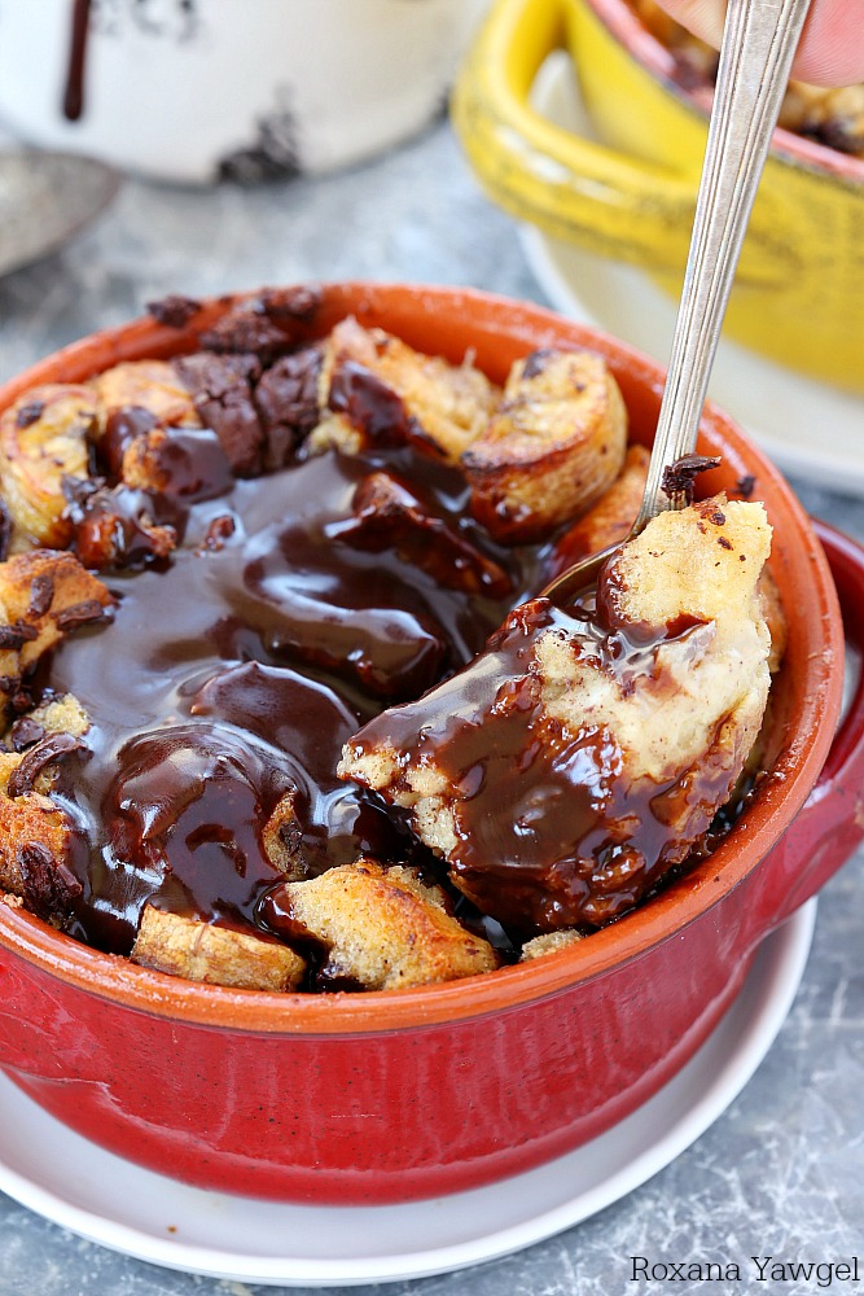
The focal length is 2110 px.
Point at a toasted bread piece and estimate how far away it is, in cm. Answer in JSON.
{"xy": [588, 730], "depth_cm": 29.6}
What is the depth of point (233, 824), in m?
0.306
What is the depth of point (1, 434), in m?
0.358
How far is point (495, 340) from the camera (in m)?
0.383
